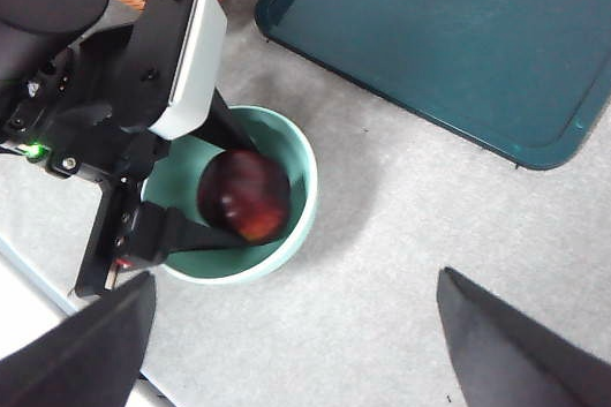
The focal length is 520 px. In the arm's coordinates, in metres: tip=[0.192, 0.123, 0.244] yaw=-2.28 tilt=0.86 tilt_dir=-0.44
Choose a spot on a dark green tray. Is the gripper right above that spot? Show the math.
Dark green tray: pixel (461, 23)
Spot straight below the gripper: (400, 364)
Gap right in the image ≈ 0.065 m
Gap up in the image ≈ 0.234 m
Image right, in the arm's axes = (cos(yaw), sin(yaw)) = (cos(-2.28), sin(-2.28)) = (-0.651, -0.759)
Image up, in the arm's axes = (-sin(yaw), cos(yaw)) = (0.759, -0.651)
Move = gap right × image right + gap up × image up = 0.065 × (-0.651, -0.759) + 0.234 × (0.759, -0.651) = (0.135, -0.202) m
Target = tip + move = (0.192, 0.123) + (0.135, -0.202) = (0.327, -0.079) m
Length of the move = √(0.135² + (-0.202)²) = 0.243 m
Lined up (within 0.02 m)? 0.243 ≥ 0.02, so no
